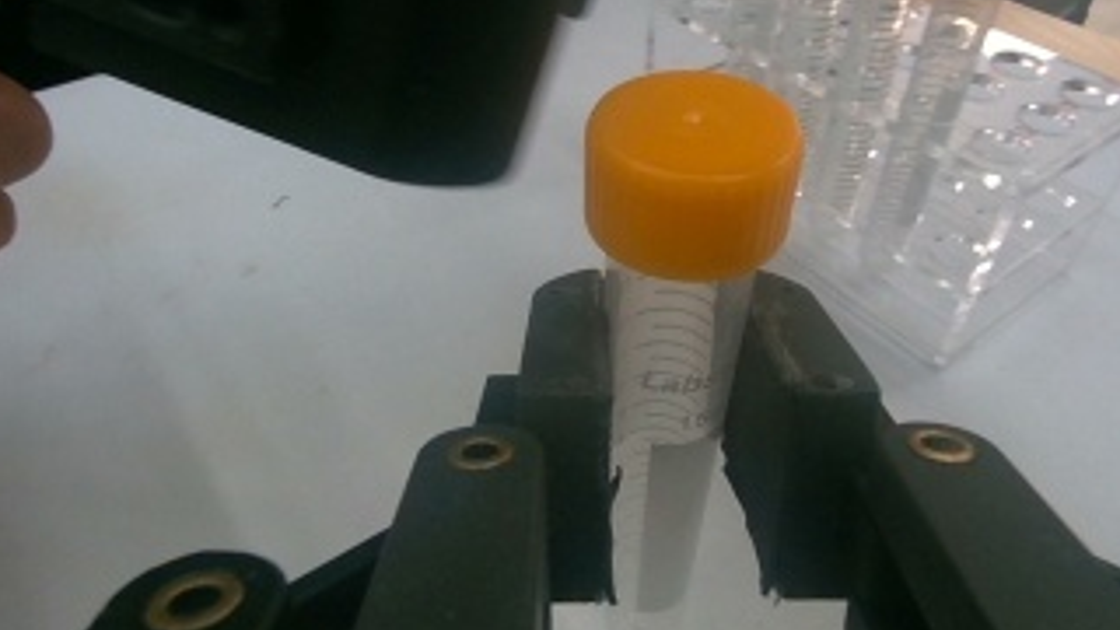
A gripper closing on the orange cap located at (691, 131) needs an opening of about 1.8 centimeters.
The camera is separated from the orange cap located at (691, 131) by 6.4 centimeters.
